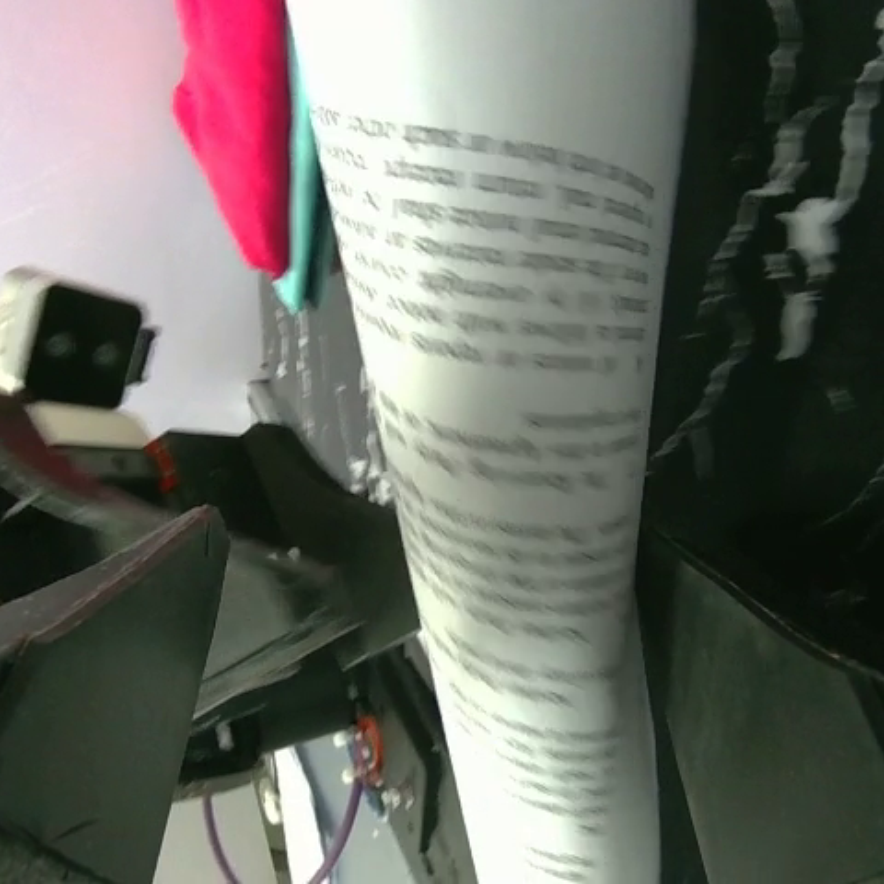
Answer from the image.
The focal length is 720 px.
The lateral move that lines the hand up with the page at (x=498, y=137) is 0.010m to the right.
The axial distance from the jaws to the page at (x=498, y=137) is 0.010m.
